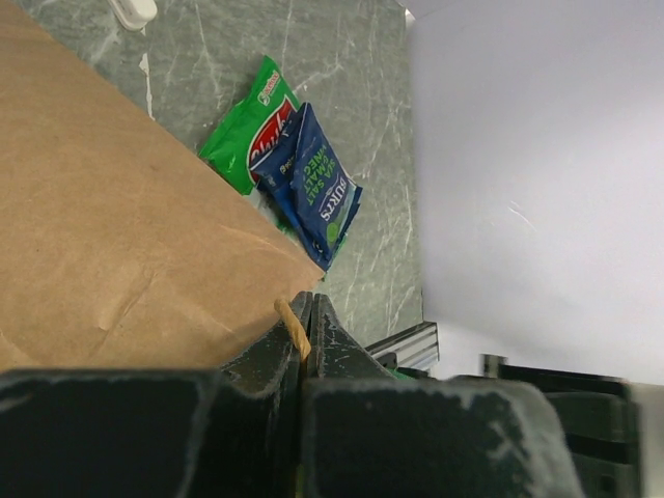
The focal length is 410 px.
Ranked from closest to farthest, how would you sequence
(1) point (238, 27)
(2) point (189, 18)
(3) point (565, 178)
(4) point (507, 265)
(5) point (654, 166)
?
1. (2) point (189, 18)
2. (1) point (238, 27)
3. (5) point (654, 166)
4. (3) point (565, 178)
5. (4) point (507, 265)

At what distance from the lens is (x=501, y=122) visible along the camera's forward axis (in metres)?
0.825

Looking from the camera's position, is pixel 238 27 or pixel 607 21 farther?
pixel 607 21

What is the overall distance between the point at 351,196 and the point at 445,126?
0.384 m

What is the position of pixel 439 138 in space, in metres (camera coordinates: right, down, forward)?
(0.245, -0.256, 0.915)

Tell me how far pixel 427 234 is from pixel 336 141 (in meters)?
0.367

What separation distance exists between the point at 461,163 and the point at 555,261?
0.923ft

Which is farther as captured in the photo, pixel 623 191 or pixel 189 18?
pixel 623 191

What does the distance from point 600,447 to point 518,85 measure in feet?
2.525

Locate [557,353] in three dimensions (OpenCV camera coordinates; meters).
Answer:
(0.448, 0.200, 0.795)

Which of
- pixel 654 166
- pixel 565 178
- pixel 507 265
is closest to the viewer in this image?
pixel 654 166

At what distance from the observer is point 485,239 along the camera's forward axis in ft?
2.848

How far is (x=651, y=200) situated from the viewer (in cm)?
67.7

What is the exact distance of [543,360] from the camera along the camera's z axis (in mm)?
815

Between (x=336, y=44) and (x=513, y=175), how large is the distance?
430mm

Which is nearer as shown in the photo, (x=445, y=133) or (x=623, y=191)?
(x=623, y=191)

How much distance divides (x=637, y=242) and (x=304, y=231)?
1.901ft

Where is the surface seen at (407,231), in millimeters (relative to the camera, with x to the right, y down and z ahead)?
(165, -43, 879)

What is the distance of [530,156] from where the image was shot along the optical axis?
79.3 centimetres

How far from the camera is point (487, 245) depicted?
86.6 cm

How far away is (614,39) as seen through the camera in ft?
2.277

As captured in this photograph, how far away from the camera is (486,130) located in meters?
0.846

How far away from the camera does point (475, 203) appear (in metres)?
0.874
